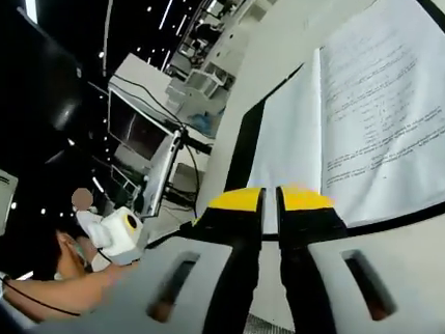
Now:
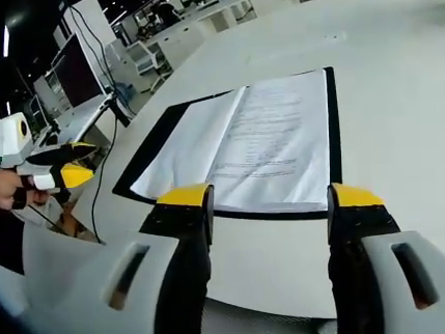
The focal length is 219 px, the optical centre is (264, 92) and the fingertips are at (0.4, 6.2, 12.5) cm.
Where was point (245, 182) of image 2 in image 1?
[380, 173]
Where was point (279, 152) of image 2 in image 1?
[410, 109]
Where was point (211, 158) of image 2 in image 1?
[316, 157]
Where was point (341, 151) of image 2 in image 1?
out of view
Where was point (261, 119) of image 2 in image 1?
[360, 76]
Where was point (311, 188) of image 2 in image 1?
out of view
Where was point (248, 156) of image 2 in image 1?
[367, 133]
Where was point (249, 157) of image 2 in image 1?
[369, 134]
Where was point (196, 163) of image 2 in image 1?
[300, 171]
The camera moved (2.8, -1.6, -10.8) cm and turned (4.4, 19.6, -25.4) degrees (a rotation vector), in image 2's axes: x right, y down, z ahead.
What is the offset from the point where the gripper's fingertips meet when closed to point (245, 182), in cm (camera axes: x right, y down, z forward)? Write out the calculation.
Match in image 1: (380, 173)
Lens distortion: too large to triangulate
Depth by eye ≈ 28.0 cm
Right of the camera ≈ -2.7 cm
Down from the camera ≈ 12.2 cm
Offset = (right, down, depth) - fingertips = (-2.7, 12.2, 28.0) - (0.4, 6.2, 12.5) = (-3.1, 6.0, 15.5) cm
Between the fingers? no
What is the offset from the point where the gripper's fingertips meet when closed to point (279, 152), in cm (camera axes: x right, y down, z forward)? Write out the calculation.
Match in image 1: (410, 109)
Lens distortion: too large to triangulate
Depth by eye ≈ 30.1 cm
Right of the camera ≈ 2.1 cm
Down from the camera ≈ 8.5 cm
Offset = (right, down, depth) - fingertips = (2.1, 8.5, 30.1) - (0.4, 6.2, 12.5) = (1.7, 2.3, 17.6) cm
Between the fingers? no
